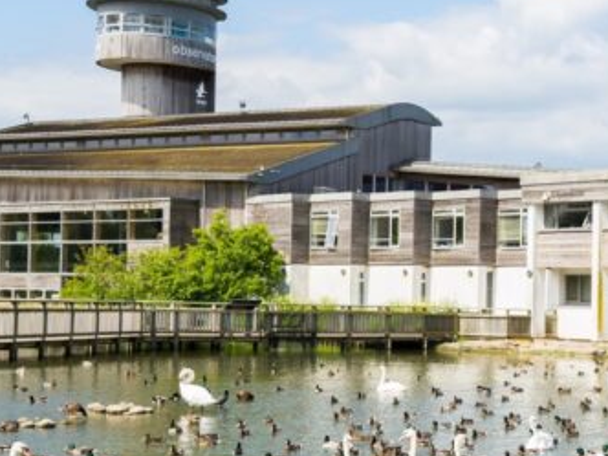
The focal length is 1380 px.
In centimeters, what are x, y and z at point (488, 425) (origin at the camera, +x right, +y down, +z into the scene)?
(469, 505, 3497)

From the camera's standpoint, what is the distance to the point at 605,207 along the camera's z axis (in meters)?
62.9

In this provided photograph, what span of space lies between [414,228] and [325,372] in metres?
23.0

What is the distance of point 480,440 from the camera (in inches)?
1267

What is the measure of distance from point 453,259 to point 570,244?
26.1ft

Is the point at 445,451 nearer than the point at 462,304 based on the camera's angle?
Yes

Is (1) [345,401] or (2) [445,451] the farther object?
(1) [345,401]

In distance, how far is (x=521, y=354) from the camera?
60.1 metres

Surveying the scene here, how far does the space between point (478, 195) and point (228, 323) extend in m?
17.0

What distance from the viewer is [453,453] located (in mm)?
29089

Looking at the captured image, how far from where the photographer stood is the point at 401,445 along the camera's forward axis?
30.2 m

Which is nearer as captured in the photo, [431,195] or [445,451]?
[445,451]

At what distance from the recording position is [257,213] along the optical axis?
3002 inches

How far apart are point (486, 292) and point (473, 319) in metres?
5.22

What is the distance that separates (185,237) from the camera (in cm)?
7738

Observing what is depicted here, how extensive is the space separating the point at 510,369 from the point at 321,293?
74.3ft

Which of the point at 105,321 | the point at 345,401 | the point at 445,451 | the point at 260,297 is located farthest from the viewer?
the point at 260,297

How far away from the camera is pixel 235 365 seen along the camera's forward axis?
51679mm

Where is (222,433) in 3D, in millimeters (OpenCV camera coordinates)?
(-1907, 4810, 32434)

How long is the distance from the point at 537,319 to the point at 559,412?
28116 mm

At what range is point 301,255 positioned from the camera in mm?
74971

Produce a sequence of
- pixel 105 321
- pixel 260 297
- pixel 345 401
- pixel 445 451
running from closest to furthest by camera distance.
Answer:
pixel 445 451
pixel 345 401
pixel 105 321
pixel 260 297

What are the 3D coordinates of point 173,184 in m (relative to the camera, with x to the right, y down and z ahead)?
(-7.46, -2.51, 79.34)
